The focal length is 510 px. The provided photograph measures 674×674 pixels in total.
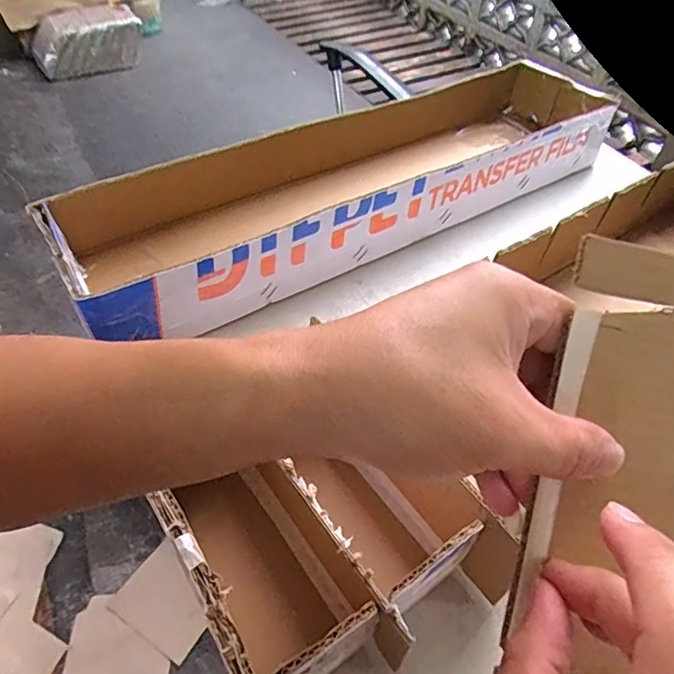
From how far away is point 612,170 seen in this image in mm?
652

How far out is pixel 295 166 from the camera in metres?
0.576

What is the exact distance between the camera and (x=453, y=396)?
0.514 feet

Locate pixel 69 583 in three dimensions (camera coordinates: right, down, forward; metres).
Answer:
(-0.537, 0.495, 1.032)

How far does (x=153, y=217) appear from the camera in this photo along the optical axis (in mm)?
514

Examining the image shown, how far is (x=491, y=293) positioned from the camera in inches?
6.84

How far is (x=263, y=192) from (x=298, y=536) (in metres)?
0.382

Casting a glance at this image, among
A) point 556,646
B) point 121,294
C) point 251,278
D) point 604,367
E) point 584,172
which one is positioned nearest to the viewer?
point 556,646

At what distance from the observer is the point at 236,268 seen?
0.420m

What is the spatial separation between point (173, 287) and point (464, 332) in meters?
0.290

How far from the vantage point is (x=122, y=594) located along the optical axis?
1012 mm

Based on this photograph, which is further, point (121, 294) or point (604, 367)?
point (121, 294)

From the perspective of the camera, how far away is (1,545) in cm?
105.0

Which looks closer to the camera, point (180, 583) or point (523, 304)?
point (523, 304)

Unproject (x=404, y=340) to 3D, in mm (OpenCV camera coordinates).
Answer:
(21, 1, 162)

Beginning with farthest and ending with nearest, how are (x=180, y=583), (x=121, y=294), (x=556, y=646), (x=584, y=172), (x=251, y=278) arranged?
(x=180, y=583), (x=584, y=172), (x=251, y=278), (x=121, y=294), (x=556, y=646)

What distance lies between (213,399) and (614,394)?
0.147m

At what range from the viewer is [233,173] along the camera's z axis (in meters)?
0.533

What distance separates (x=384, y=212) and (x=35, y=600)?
1.042 metres

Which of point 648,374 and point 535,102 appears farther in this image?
point 535,102

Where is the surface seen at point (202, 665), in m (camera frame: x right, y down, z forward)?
(-0.246, 0.602, 0.941)

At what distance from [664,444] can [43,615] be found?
1156 millimetres

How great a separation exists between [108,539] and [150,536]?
8.6 cm
